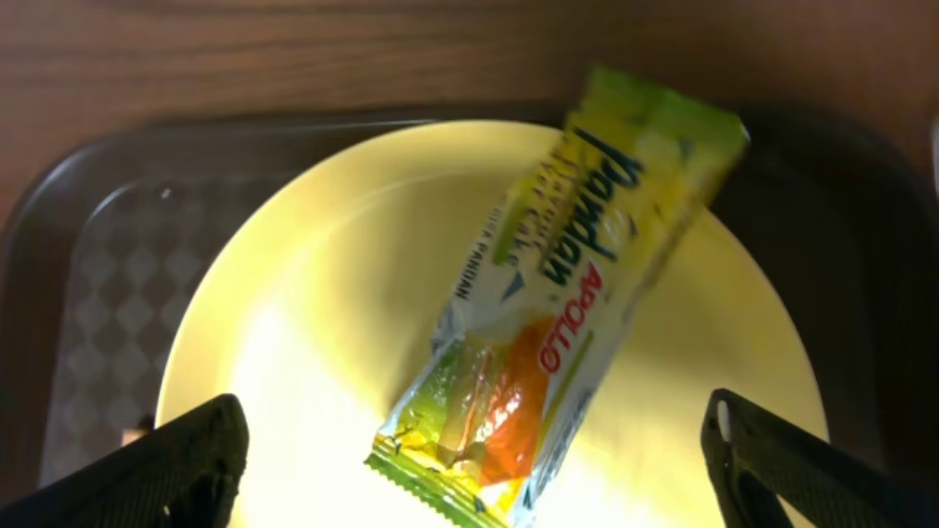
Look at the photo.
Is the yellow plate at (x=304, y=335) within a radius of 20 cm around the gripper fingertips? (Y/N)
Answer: Y
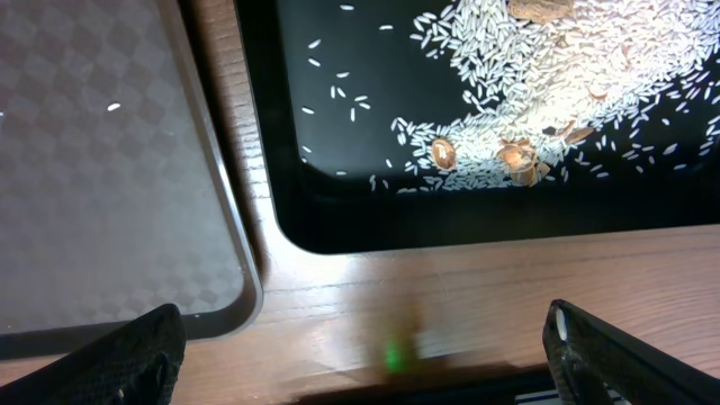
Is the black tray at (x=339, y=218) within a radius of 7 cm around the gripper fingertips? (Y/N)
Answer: N
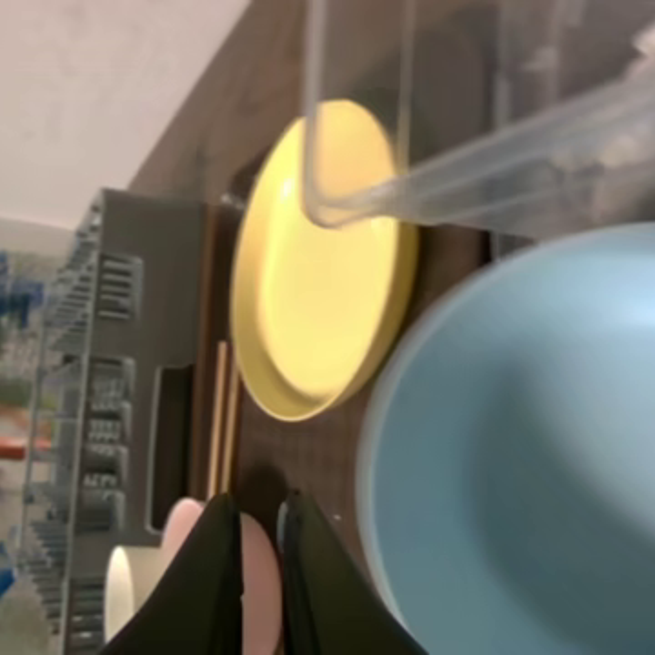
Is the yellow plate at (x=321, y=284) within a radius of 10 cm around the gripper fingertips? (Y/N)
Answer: N
